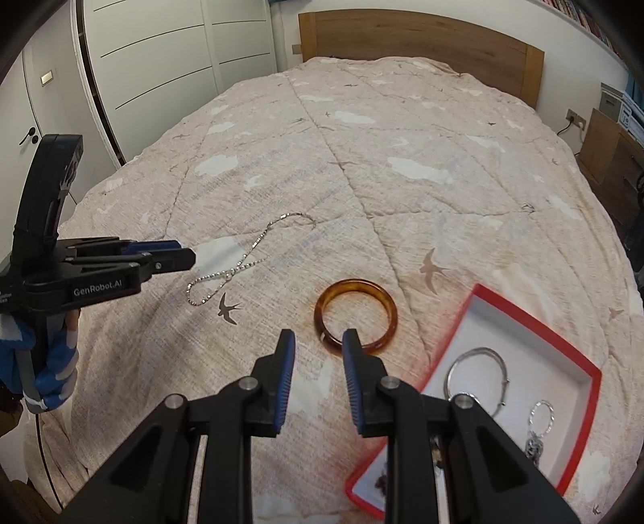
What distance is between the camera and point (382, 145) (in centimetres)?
42.9

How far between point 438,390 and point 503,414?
3.01 inches

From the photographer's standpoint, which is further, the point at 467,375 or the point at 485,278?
the point at 485,278

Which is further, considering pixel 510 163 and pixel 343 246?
pixel 510 163

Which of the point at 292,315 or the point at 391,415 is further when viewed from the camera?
the point at 292,315

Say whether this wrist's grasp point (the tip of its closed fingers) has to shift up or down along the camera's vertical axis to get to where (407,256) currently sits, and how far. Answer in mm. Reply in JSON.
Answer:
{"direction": "up", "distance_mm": 53}

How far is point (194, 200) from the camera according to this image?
1.161ft

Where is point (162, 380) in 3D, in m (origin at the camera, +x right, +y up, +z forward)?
(-0.154, -0.107, 0.192)

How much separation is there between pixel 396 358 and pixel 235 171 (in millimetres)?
381

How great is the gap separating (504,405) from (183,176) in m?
0.601

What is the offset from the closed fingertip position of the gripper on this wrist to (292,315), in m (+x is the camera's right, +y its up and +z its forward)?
(-0.025, -0.003, 0.095)

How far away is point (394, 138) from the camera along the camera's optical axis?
1.478ft

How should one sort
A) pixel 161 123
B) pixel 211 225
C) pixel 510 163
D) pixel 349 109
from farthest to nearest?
pixel 161 123 → pixel 349 109 → pixel 510 163 → pixel 211 225

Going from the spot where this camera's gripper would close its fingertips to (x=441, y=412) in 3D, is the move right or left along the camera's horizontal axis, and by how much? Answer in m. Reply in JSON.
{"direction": "right", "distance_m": 0.039}

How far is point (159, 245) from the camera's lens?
0.621ft

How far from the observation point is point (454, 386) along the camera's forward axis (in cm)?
17.4

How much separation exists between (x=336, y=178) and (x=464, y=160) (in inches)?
11.28

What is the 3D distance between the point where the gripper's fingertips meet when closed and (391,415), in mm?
68

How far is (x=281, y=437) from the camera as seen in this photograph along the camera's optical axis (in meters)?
0.161

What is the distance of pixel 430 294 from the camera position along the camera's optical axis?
22.6 centimetres

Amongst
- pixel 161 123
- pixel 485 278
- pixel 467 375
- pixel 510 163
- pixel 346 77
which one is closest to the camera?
pixel 467 375

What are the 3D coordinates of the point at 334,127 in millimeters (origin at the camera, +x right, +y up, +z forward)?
(36, 328, 492)

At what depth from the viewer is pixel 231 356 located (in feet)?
0.668

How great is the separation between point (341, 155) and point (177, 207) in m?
0.294

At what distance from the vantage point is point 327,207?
12.37 inches

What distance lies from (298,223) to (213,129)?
52.4 centimetres

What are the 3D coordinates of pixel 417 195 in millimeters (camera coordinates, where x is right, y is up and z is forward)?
(142, 110, 324)
